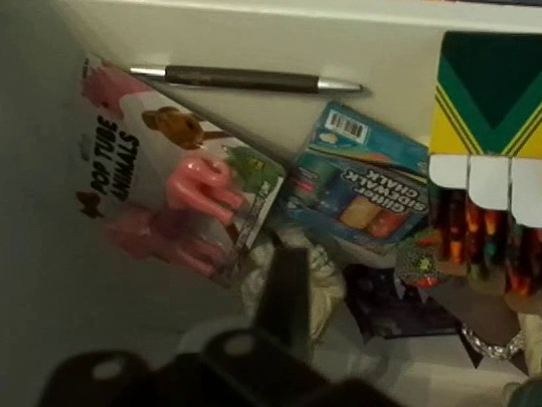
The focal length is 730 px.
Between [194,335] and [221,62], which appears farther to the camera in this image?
[194,335]

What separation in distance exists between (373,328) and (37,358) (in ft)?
0.872

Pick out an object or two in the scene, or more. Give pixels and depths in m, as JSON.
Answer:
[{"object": "pen", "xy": [250, 79], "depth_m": 0.422}, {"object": "green box", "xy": [494, 98], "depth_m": 0.335}, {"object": "chalk box", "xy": [360, 188], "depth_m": 0.446}, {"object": "pink toy pack", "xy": [172, 173], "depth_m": 0.495}]

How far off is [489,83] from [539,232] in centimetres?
8.3

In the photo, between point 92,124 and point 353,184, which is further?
point 92,124

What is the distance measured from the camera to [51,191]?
1.854 ft

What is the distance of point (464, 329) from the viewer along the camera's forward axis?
1.774 ft

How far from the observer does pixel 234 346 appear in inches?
4.56

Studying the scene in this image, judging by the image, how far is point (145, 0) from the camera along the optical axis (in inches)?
15.94

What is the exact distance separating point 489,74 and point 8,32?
279 millimetres

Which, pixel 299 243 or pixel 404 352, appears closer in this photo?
pixel 299 243

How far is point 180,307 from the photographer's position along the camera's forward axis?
702 millimetres

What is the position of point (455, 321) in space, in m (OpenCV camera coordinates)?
(0.151, 0.097, 0.584)

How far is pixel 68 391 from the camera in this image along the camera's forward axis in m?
0.107

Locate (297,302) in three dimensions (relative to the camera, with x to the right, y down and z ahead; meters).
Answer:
(0.005, 0.018, 0.134)

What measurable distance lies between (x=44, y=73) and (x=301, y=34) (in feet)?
0.565

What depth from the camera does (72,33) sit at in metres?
0.437

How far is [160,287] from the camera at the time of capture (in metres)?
0.675
